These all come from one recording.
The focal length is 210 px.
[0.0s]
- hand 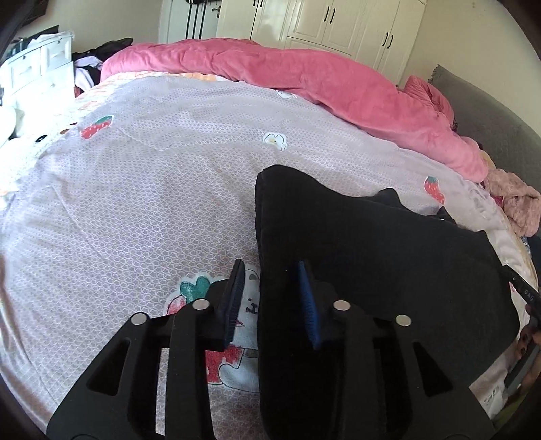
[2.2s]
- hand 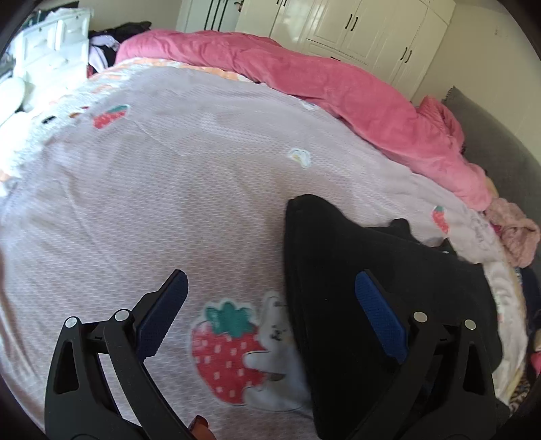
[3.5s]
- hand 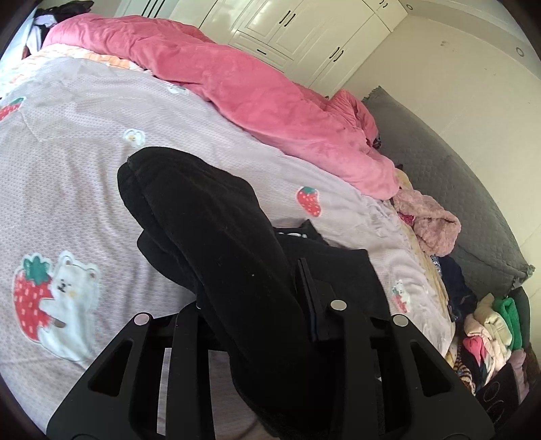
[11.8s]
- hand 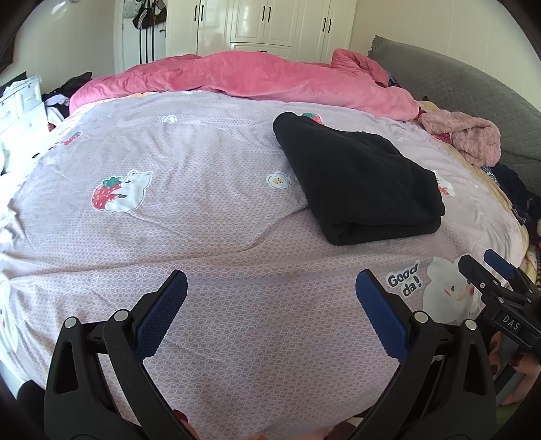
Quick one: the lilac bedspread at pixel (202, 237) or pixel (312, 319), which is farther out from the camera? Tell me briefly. That would be the lilac bedspread at pixel (202, 237).
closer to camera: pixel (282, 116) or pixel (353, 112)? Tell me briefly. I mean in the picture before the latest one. Pixel (282, 116) sits closer.
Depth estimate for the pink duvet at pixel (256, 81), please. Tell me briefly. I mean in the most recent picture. Close to 49.2 centimetres.
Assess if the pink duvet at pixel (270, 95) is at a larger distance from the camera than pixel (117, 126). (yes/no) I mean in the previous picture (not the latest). yes
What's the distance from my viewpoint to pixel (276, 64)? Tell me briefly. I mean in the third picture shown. It's 207.0 centimetres away.
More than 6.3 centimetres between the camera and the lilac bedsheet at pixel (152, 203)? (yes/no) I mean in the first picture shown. yes
